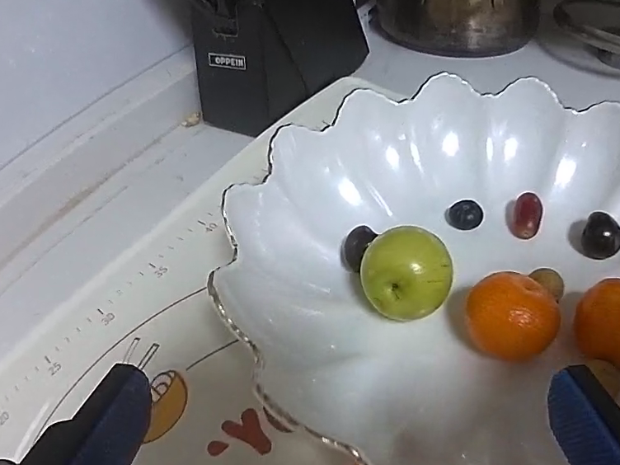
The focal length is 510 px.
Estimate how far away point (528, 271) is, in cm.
29.3
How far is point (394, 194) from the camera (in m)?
0.333
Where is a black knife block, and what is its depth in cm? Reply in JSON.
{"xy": [293, 37], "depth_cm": 40.2}
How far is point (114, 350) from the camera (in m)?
0.282
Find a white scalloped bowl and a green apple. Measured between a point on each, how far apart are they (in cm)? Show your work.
White scalloped bowl: pixel (448, 424), depth ≈ 22.6 cm
Green apple: pixel (407, 264), depth ≈ 24.8 cm
Offset in the image plane ≈ 7.8 cm
Depth offset = 24.8 - 22.6 = 2.2 cm
Distance = sqrt(offset in the image plane^2 + depth offset^2) = sqrt(7.8^2 + 2.2^2) = 8.1 cm
